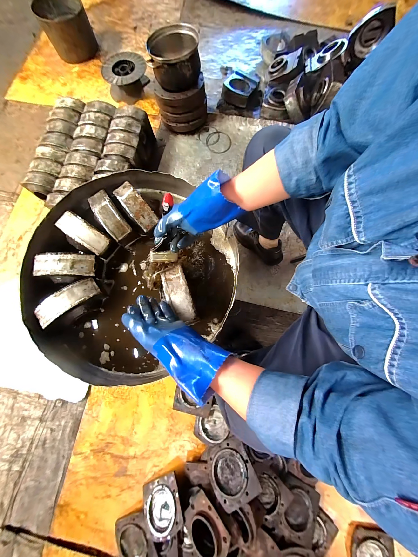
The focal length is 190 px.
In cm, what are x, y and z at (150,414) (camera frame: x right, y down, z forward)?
(-26.3, 60.6, 83.0)

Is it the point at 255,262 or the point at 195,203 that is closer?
the point at 195,203

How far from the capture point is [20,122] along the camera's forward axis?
1.190 meters

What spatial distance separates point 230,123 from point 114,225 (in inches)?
37.80

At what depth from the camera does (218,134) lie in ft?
3.435

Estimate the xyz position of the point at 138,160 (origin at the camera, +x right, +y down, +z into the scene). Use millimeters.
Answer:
(-346, -581, 914)

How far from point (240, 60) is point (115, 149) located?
42.67 inches

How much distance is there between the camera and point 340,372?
26.3 cm

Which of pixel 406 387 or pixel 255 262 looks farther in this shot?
pixel 255 262

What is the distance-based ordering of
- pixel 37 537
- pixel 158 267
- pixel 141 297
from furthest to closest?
pixel 37 537
pixel 158 267
pixel 141 297

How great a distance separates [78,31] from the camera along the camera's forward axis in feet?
3.715

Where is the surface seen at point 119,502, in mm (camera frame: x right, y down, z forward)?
(-391, 984, 814)

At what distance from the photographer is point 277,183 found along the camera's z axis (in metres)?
0.337

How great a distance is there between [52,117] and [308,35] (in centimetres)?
155.4

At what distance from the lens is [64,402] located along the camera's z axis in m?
0.837

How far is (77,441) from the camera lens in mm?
816

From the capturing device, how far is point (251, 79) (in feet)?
3.503

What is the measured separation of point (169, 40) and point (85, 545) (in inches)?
89.64

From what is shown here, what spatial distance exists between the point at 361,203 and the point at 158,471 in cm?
117.9

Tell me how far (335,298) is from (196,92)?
113.0cm

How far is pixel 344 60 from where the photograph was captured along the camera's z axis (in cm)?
102.1

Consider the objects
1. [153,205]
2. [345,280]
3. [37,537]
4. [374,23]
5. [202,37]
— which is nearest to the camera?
[345,280]

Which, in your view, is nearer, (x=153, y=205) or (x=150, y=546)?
(x=153, y=205)
